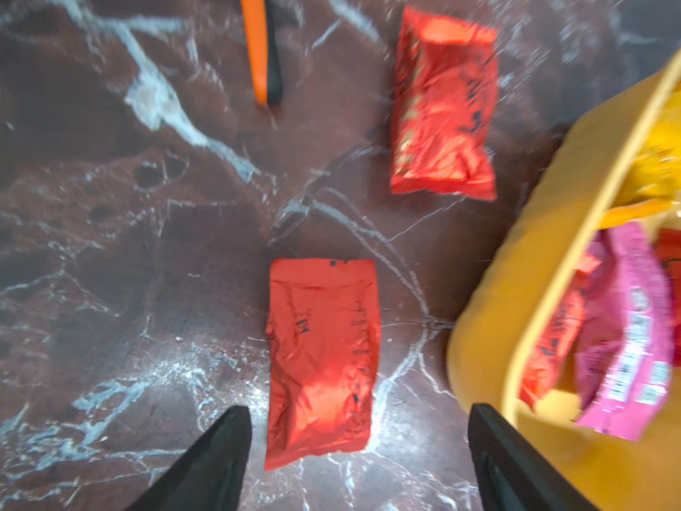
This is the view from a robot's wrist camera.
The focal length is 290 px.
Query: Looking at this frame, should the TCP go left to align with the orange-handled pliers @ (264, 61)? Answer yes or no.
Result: yes
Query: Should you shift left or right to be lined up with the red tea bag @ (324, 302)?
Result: left
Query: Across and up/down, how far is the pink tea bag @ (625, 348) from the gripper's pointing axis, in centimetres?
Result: 15.3 cm right and 3.1 cm down
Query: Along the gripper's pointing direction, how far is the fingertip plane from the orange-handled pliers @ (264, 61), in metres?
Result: 0.094 m
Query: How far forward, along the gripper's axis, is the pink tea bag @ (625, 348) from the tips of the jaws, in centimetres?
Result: 6.1 cm
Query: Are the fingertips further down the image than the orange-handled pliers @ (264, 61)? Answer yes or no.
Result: yes
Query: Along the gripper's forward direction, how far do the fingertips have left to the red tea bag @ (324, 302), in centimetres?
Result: 5.5 cm
